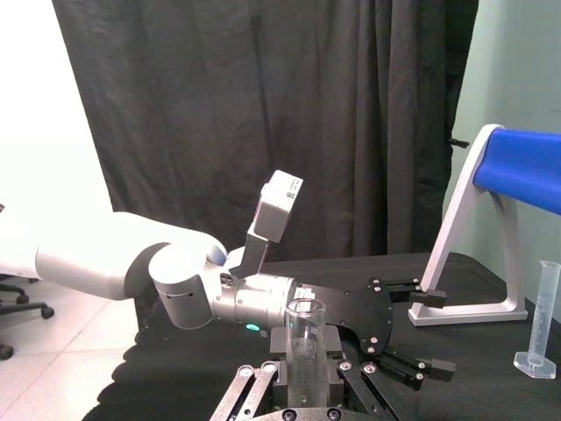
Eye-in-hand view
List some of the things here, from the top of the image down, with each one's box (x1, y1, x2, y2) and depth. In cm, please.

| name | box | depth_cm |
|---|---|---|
| black curtain | [53, 0, 477, 260] | 115.5 |
| clear graduated cylinder | [514, 261, 561, 379] | 40.1 |
| black office chair | [0, 275, 54, 360] | 201.2 |

